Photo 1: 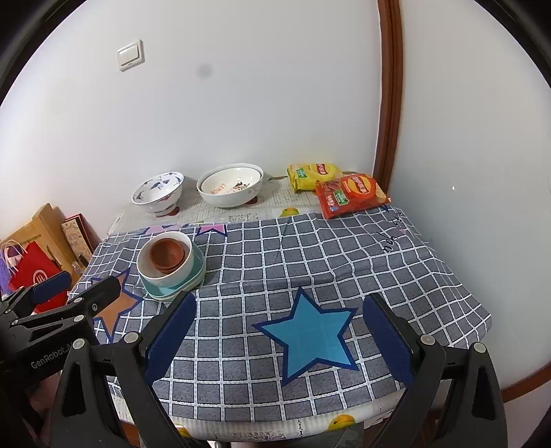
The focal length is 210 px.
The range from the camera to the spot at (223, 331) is 32.2 centimetres.
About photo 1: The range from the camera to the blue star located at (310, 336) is 30.8 centimetres.
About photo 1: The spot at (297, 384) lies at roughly 25.2 centimetres from the camera.
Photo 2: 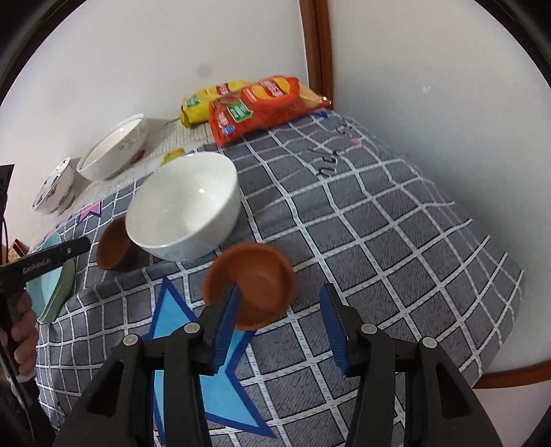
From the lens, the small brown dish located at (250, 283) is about 16.9 centimetres away.
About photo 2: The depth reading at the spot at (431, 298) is 14.4 centimetres.
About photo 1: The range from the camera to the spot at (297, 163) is 69.7 centimetres.
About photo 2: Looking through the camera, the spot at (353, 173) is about 22.4 centimetres away.
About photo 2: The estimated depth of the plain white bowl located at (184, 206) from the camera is 22.3 centimetres.
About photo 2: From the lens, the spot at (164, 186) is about 21.3 centimetres away.
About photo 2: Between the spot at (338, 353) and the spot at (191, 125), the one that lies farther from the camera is the spot at (191, 125).
